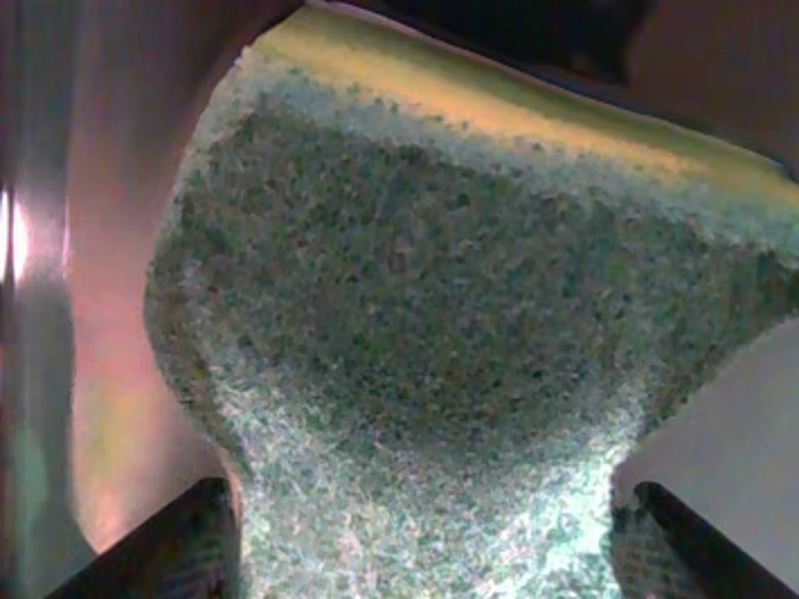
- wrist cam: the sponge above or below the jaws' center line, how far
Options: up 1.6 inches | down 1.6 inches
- up 1.6 inches
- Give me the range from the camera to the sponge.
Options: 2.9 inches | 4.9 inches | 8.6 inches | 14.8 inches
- 2.9 inches
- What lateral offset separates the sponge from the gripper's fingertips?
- right 0.2 inches
